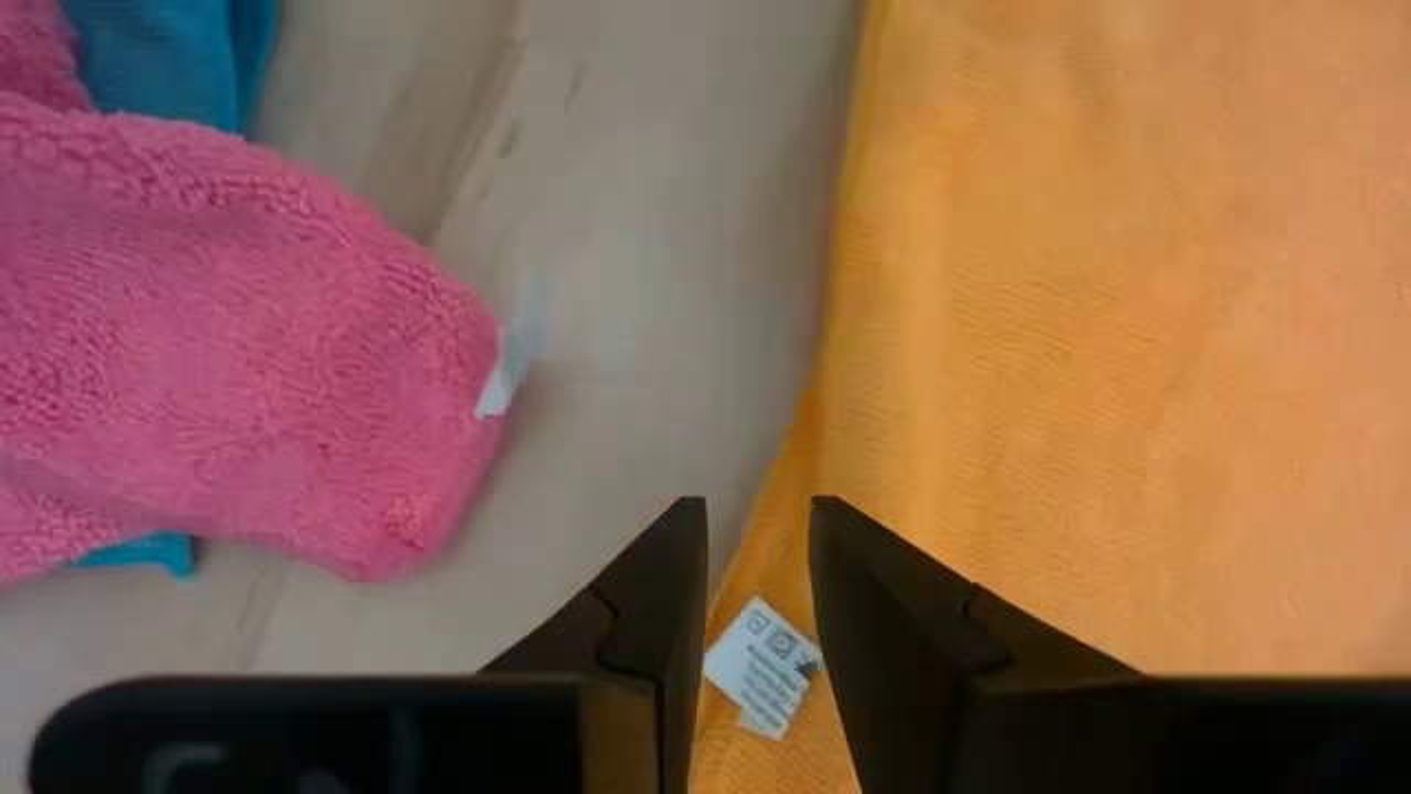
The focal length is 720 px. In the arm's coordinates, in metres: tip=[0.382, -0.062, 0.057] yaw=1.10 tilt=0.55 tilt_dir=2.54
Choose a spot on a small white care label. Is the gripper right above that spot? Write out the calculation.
Small white care label: pixel (761, 658)
Where the gripper would land: (730, 529)
Gap right in the picture ≈ 0.006 m
Gap up in the picture ≈ -0.028 m
Picture right, in the arm's axes = (cos(yaw), sin(yaw)) = (cos(1.10), sin(1.10)) = (0.454, 0.891)
Picture up, in the arm's axes = (-sin(yaw), cos(yaw)) = (-0.891, 0.454)
Move = gap right × picture right + gap up × picture up = 0.006 × (0.454, 0.891) + (-0.028) × (-0.891, 0.454) = (0.028, -0.007) m
Target = tip + move = (0.382, -0.062) + (0.028, -0.007) = (0.410, -0.069) m
Distance to move = √(0.028² + (-0.007)²) = 0.029 m
Lined up (within 0.02 m)? 0.029 ≥ 0.02, so no
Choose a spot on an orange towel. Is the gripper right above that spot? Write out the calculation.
Orange towel: pixel (1105, 406)
Where the gripper would land: (730, 529)
Gap right in the picture ≈ 0.095 m
Gap up in the picture ≈ 0.032 m
Picture right, in the arm's axes = (cos(yaw), sin(yaw)) = (cos(1.10), sin(1.10)) = (0.454, 0.891)
Picture up, in the arm's axes = (-sin(yaw), cos(yaw)) = (-0.891, 0.454)
Move = gap right × picture right + gap up × picture up = 0.095 × (0.454, 0.891) + 0.032 × (-0.891, 0.454) = (0.015, 0.099) m
Target = tip + move = (0.382, -0.062) + (0.015, 0.099) = (0.397, 0.037) m
Distance to move = √(0.015² + 0.099²) = 0.100 m
Lined up (within 0.02 m)? 0.100 ≥ 0.02, so no
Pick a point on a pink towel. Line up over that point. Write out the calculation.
Pink towel: pixel (248, 345)
Where the gripper would land: (730, 529)
Gap right in the picture ≈ -0.100 m
Gap up in the picture ≈ 0.036 m
Picture right, in the arm's axes = (cos(yaw), sin(yaw)) = (cos(1.10), sin(1.10)) = (0.454, 0.891)
Picture up, in the arm's axes = (-sin(yaw), cos(yaw)) = (-0.891, 0.454)
Move = gap right × picture right + gap up × picture up = -0.100 × (0.454, 0.891) + 0.036 × (-0.891, 0.454) = (-0.077, -0.073) m
Target = tip + move = (0.382, -0.062) + (-0.077, -0.073) = (0.305, -0.135) m
Distance to move = √((-0.077)² + (-0.073)²) = 0.106 m
Lined up before moving (within 0.02 m)? 0.106 ≥ 0.02, so no
